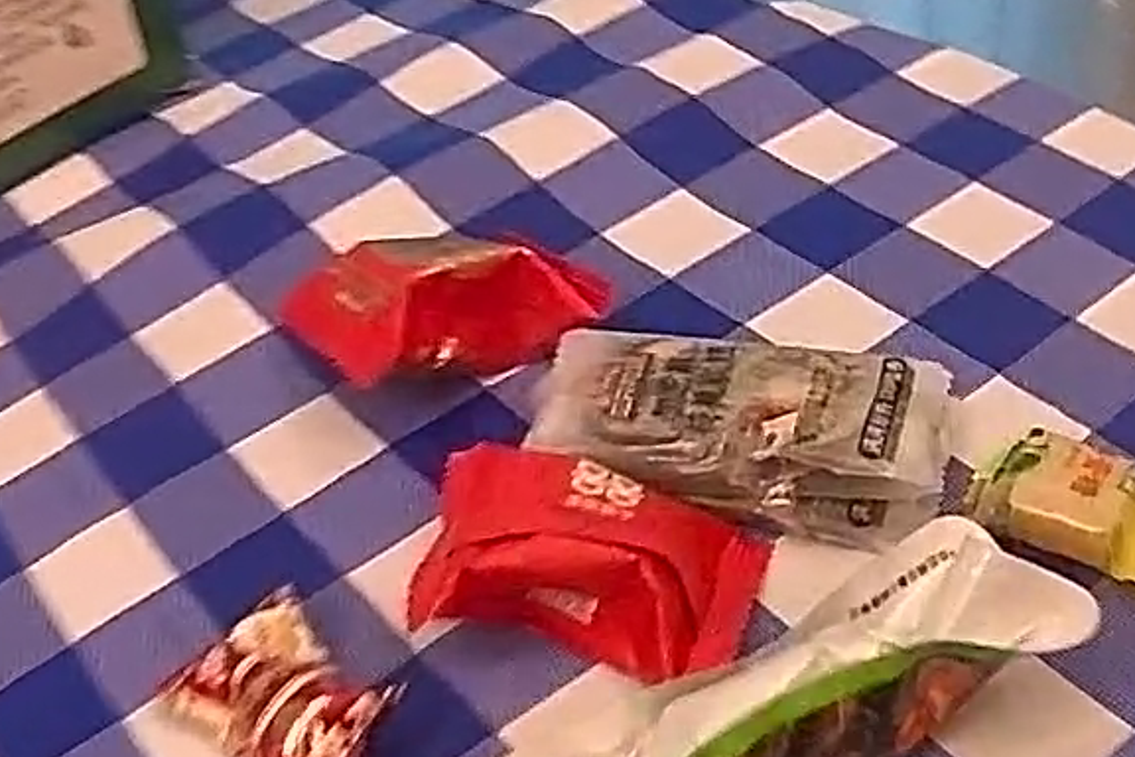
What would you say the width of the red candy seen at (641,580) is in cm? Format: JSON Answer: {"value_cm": 3.5}
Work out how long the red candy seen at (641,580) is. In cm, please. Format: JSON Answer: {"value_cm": 6.2}
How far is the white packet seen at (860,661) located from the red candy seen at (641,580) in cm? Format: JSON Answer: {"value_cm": 4.8}
